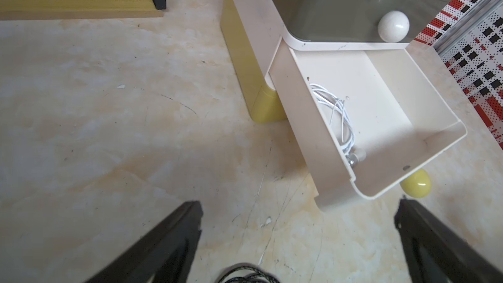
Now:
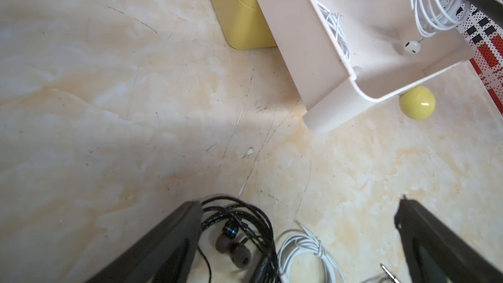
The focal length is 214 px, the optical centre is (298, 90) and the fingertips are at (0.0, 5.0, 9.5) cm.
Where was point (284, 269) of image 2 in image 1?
out of view
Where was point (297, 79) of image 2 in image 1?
[310, 166]
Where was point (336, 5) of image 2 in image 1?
[344, 89]
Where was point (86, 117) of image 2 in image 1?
[142, 193]
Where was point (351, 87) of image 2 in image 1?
[351, 188]
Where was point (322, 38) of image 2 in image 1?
[329, 143]
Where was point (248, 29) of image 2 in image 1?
[268, 110]
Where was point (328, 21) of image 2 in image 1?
[336, 106]
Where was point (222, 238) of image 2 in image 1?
out of view
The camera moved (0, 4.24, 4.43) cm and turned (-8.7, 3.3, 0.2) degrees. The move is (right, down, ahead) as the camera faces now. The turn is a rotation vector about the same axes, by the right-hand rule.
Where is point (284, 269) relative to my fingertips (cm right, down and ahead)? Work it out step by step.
Same point in image 1: out of view, so can't triangulate
Depth: about 17.0 cm
Right of the camera: about -1.1 cm
Down from the camera: about 13.3 cm
Offset = (right, down, depth) - fingertips = (-1.1, 13.3, 17.0) - (0.0, 5.0, 9.5) = (-1.1, 8.3, 7.5) cm
Between the fingers? no
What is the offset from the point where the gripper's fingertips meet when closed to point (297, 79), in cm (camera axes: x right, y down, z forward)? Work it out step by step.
Same point in image 1: (310, 166)
Lens distortion: small, but non-square pixels can throw off triangulation
Depth: about 16.1 cm
Right of the camera = (x - centre x) * depth / focal length = (297 - 298) * 16.1 / 214 = -0.1 cm
Down from the camera = (y - centre y) * depth / focal length = (79 - 90) * 16.1 / 214 = -0.8 cm
Offset = (right, down, depth) - fingertips = (-0.1, -0.8, 16.1) - (0.0, 5.0, 9.5) = (-0.1, -5.8, 6.6) cm
Between the fingers? no
